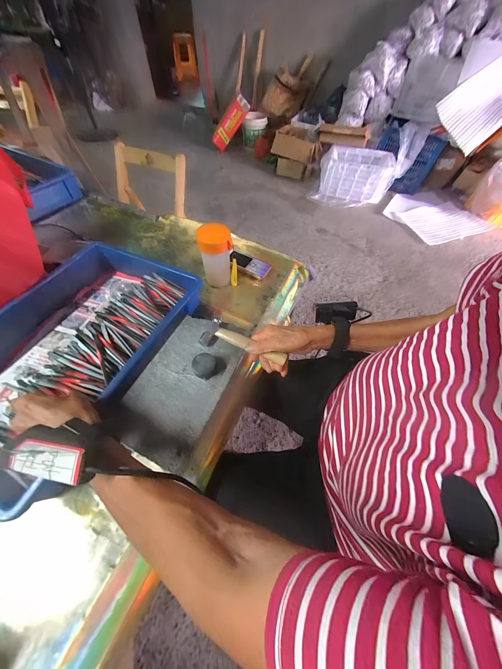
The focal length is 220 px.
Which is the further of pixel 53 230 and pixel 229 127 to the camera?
pixel 229 127

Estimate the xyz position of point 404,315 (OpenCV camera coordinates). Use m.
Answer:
(0.834, -0.100, 1.192)

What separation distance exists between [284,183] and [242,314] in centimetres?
211.8

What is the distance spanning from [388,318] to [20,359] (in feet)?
4.58

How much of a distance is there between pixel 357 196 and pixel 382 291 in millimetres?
989

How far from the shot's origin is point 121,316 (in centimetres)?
40.3

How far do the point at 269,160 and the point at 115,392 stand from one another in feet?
7.91

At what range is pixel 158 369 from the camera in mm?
361

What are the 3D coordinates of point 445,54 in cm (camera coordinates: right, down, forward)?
(128.8, -185.9, 145.9)

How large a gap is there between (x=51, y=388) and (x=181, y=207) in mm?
989

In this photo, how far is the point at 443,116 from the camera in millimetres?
1450

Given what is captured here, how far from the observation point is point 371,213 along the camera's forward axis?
5.667 feet

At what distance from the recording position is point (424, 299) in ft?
4.06

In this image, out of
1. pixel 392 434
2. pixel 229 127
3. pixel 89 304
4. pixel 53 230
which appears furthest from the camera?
pixel 229 127

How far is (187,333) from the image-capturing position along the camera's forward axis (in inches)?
15.89

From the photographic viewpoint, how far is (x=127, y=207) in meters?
0.68

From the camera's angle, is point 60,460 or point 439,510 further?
point 60,460

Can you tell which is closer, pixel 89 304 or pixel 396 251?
pixel 89 304

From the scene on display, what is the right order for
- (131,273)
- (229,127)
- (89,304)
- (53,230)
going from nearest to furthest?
(89,304), (131,273), (53,230), (229,127)

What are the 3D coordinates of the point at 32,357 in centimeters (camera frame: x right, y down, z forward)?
(-40.8, 4.3, 41.2)

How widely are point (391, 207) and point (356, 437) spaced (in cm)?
209.5

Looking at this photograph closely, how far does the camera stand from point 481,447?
0.14 m

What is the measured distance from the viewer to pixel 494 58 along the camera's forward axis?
1362 millimetres
